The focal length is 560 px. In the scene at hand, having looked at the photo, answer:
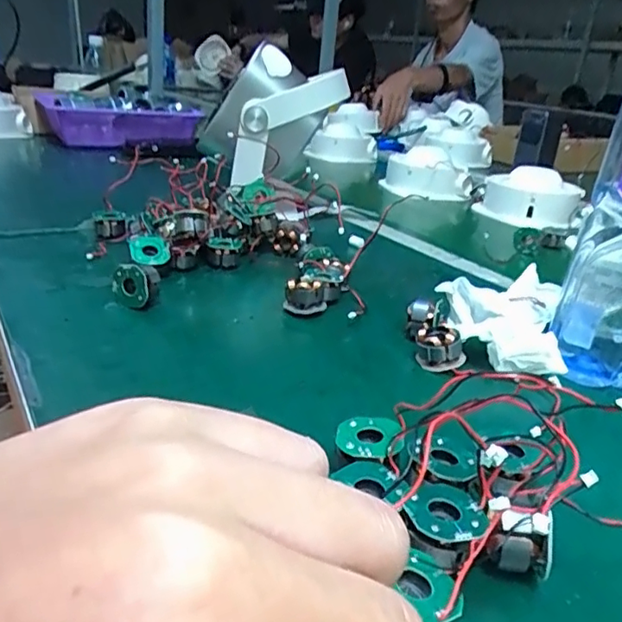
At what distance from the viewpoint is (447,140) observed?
1.13 meters

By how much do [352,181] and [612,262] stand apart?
0.85 metres

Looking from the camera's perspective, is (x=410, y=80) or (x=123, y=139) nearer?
(x=123, y=139)

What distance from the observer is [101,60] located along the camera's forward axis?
122.5 centimetres

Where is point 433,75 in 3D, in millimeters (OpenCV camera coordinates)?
(302, -582, 1386)

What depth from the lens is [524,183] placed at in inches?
31.00

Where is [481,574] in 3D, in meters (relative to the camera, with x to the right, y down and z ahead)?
(0.064, 0.099, 0.211)

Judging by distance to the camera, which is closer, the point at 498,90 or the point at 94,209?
the point at 94,209

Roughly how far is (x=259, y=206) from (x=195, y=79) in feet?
6.00

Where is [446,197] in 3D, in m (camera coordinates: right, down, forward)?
(0.211, -0.177, 0.874)

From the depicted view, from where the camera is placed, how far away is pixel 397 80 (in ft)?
4.32

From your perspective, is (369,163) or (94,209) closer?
(94,209)

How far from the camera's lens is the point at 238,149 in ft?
1.89

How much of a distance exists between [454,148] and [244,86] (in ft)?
2.26

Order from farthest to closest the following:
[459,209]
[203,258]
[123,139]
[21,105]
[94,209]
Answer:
[21,105] > [123,139] > [459,209] > [94,209] > [203,258]

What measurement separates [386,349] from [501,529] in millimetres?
184

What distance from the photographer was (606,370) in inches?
14.67

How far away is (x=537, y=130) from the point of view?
94.0 centimetres

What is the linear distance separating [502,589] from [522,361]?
0.582ft

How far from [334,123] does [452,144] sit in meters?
0.28

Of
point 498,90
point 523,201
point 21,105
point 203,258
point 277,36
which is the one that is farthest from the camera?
point 277,36

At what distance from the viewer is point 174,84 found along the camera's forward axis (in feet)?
6.55

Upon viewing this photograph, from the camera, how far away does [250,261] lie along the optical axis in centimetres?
51.5
